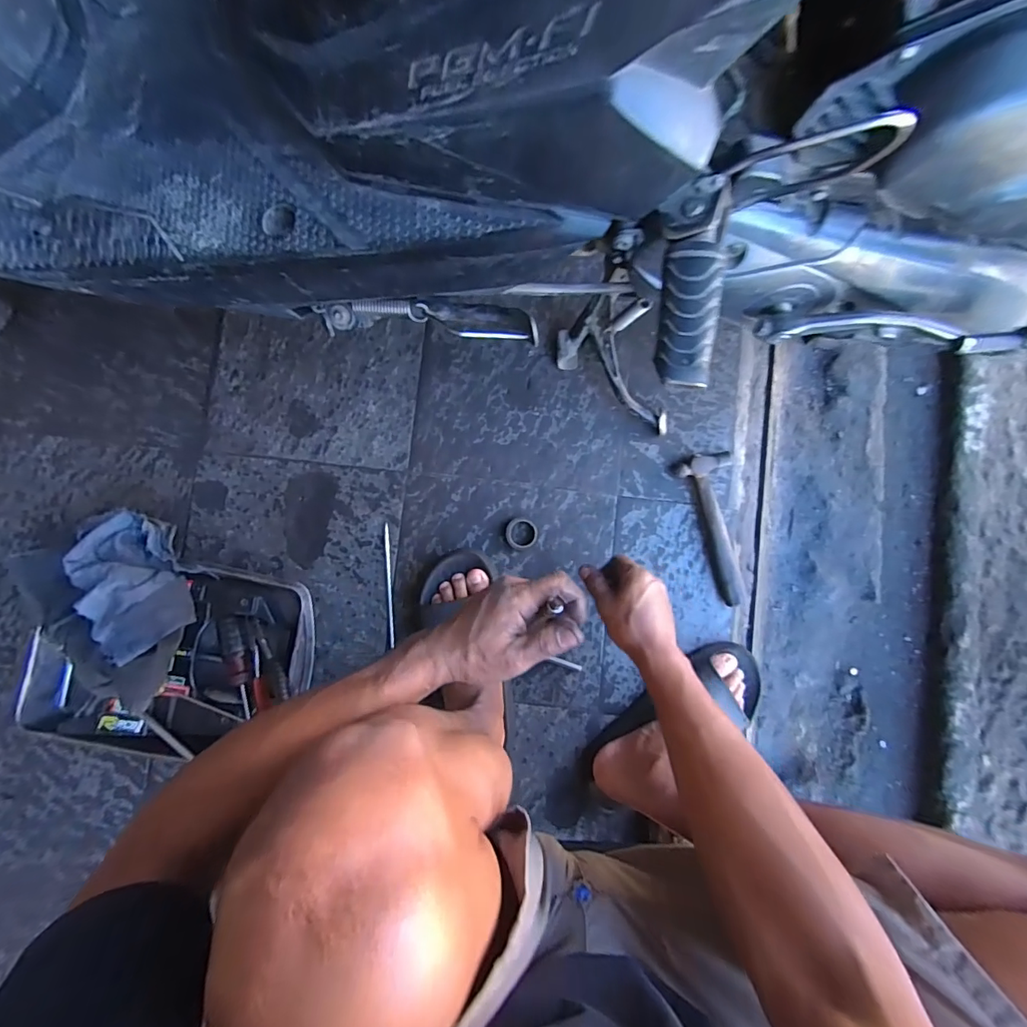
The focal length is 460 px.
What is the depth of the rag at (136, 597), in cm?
57.0
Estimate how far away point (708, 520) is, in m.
0.635
